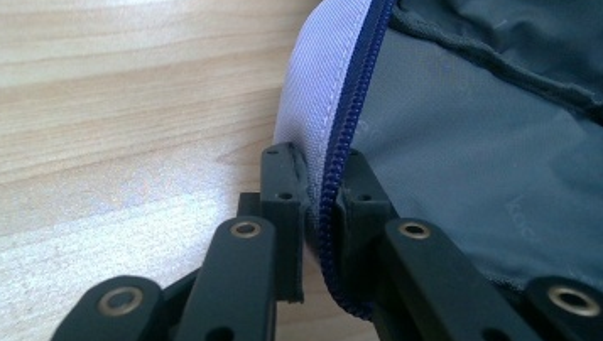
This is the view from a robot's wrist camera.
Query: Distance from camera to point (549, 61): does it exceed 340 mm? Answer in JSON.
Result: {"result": false}
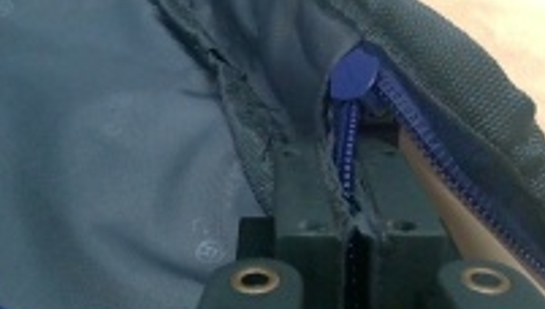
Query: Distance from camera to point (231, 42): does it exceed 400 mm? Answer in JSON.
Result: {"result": false}
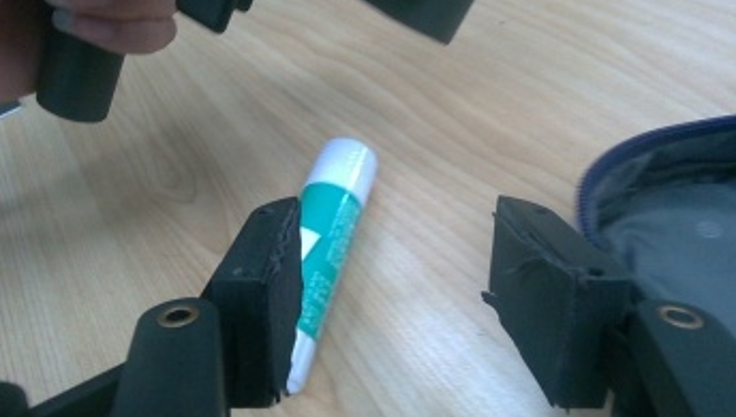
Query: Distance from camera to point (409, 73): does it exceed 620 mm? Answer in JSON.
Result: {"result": false}
